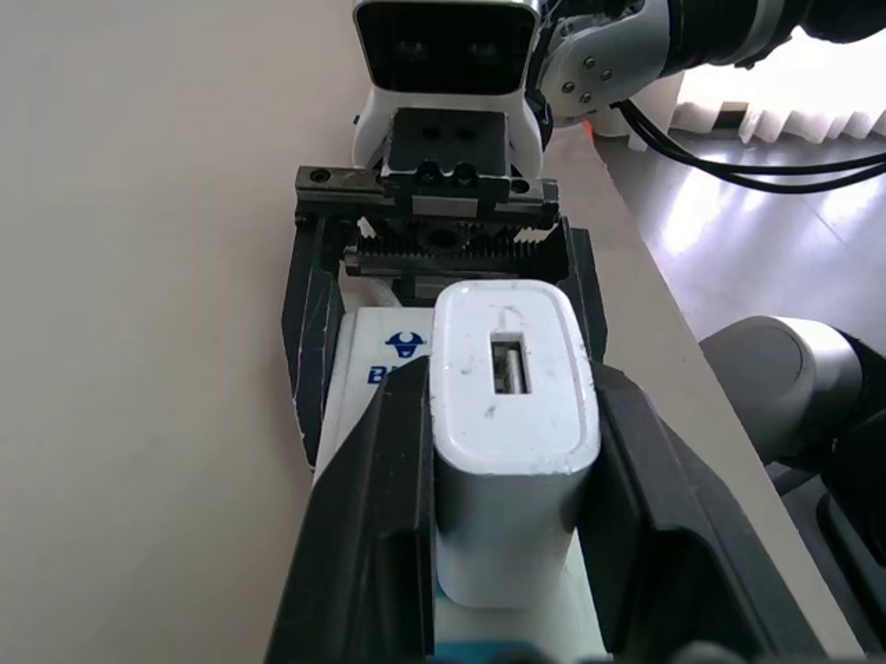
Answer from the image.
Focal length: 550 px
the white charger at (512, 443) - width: 2 cm
